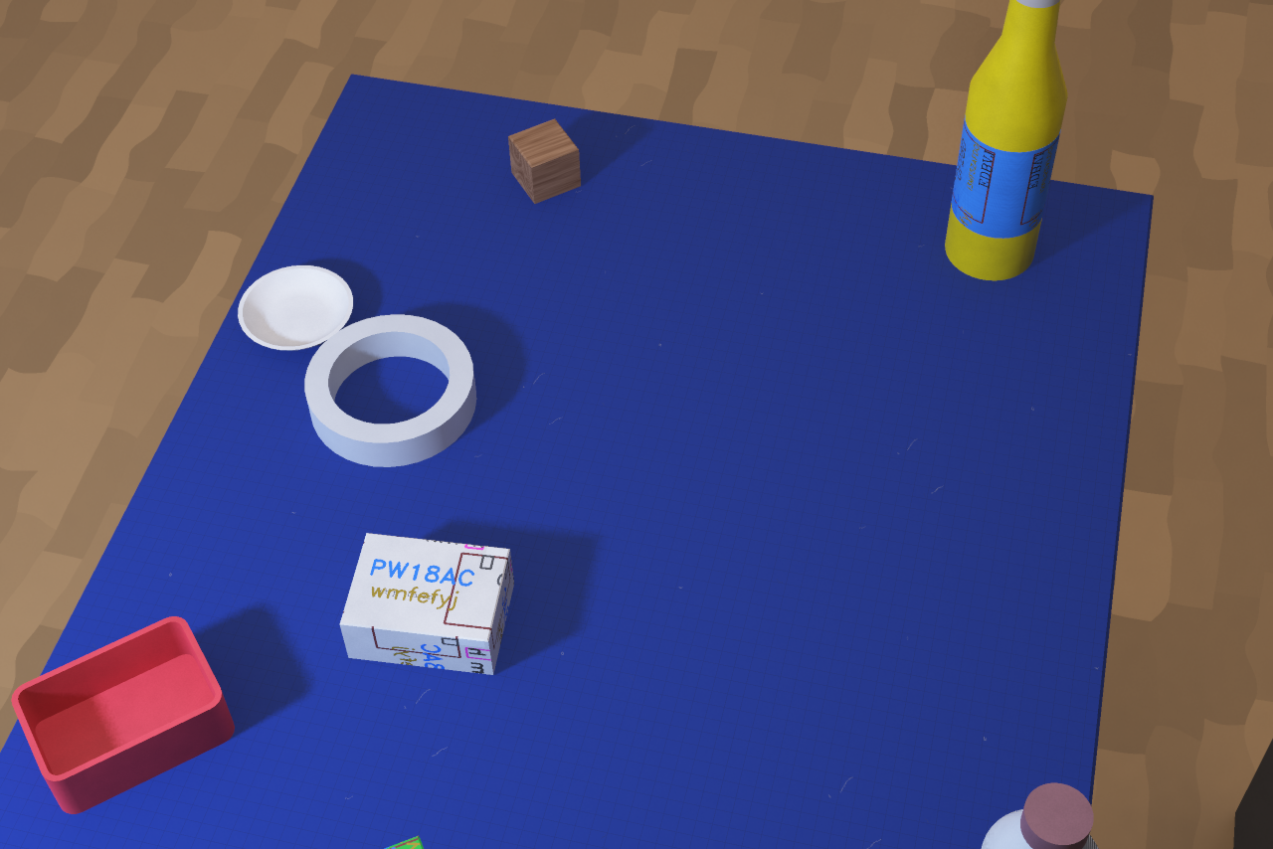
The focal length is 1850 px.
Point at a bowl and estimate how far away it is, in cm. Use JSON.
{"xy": [295, 307], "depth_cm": 122.2}
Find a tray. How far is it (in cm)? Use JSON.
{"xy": [122, 714], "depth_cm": 103.2}
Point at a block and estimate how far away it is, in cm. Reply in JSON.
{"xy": [544, 161], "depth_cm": 125.9}
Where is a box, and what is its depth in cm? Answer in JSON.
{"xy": [428, 603], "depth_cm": 103.4}
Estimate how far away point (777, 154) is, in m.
1.311
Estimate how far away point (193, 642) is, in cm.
102.1
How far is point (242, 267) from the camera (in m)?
2.407
